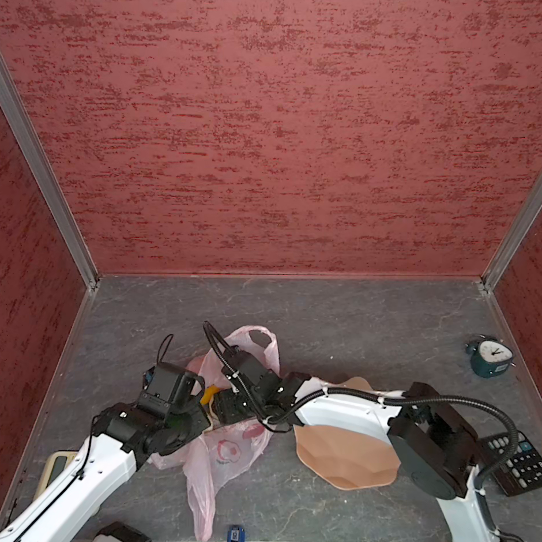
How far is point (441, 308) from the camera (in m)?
1.173
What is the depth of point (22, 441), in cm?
94.6
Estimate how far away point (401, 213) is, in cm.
109.4
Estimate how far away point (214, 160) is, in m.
0.979
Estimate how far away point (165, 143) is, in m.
0.945
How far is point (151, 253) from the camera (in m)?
1.214
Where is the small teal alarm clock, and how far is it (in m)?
(490, 357), 1.017 m
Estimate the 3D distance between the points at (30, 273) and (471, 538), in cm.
102.1
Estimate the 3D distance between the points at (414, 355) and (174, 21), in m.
0.896
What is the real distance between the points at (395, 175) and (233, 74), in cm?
43.6
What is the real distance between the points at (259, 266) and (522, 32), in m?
0.791
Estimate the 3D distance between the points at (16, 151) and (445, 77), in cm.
92.4
